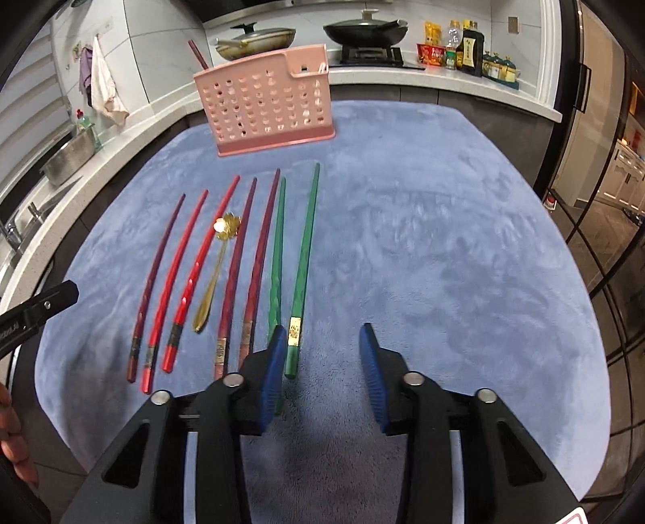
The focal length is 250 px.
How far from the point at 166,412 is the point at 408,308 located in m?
0.151

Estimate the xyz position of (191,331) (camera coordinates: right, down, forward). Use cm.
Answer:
(-10.2, 4.7, 16.8)

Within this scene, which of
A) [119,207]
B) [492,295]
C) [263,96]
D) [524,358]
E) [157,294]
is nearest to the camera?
[524,358]

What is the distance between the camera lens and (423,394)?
0.068m

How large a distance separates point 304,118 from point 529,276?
1.083 ft

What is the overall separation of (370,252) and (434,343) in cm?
8.6

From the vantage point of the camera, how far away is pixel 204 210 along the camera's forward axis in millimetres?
259

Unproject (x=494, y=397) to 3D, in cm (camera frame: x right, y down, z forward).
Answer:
(5.6, 4.1, 6.0)

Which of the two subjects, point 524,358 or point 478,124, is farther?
point 478,124

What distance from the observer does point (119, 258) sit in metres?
0.234

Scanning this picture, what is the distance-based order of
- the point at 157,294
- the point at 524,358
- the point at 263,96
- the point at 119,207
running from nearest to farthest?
the point at 524,358 < the point at 157,294 < the point at 263,96 < the point at 119,207

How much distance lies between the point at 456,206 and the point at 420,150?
0.125 m

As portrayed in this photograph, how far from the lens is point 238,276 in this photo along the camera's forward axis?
0.195m

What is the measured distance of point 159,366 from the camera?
0.152m

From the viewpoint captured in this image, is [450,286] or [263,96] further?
[263,96]

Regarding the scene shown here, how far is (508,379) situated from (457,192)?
0.641ft

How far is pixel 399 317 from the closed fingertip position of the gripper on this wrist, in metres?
0.058

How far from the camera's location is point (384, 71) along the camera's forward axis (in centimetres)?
51.3

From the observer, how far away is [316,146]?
318mm

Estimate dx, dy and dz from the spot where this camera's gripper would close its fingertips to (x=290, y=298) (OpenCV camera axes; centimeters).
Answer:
(-2.6, -1.7, 5.0)

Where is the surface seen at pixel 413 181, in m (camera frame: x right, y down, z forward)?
(0.097, -0.098, 0.249)

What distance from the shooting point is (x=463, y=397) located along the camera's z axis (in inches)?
2.69

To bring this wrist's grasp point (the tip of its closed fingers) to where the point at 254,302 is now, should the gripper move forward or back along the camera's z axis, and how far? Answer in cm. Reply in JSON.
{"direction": "forward", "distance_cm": 4.6}

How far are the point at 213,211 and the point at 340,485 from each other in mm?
275

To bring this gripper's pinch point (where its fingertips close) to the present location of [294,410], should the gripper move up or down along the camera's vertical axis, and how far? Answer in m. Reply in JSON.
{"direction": "down", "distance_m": 0.046}

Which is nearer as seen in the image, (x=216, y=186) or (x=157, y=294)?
(x=157, y=294)

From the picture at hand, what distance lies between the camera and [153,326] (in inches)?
6.68
